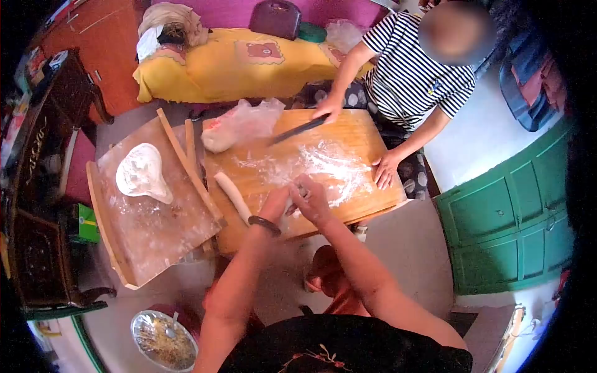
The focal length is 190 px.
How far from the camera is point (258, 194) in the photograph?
21.47 inches

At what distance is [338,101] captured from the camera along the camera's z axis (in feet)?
1.92

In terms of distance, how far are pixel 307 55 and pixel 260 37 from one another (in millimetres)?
317

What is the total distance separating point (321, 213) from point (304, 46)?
1.04m

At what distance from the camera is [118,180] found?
308mm

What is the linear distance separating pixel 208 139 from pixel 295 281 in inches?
30.41

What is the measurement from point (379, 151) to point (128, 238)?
2.894ft

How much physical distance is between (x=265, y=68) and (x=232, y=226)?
76.7 cm

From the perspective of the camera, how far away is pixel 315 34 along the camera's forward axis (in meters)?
0.95

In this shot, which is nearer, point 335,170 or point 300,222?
point 300,222

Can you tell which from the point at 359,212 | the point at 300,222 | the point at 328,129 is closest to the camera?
the point at 300,222

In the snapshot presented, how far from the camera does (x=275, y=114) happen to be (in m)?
0.54

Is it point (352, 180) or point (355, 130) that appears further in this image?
point (355, 130)

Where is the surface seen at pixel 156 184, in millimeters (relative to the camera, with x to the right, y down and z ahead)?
(-295, -2, 359)

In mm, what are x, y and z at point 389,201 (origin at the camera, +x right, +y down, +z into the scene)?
(377, 59, 643)

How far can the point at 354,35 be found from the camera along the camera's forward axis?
981mm

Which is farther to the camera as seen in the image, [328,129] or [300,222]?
[328,129]

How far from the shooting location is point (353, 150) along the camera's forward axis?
0.68 m

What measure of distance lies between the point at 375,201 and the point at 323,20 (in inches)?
47.76

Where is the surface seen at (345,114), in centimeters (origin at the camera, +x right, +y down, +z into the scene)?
(23.1, -28.7, 71.3)

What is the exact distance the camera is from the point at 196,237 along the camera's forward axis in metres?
0.38

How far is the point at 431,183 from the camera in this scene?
122.8 cm

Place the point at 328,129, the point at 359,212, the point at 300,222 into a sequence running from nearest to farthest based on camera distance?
the point at 300,222
the point at 359,212
the point at 328,129
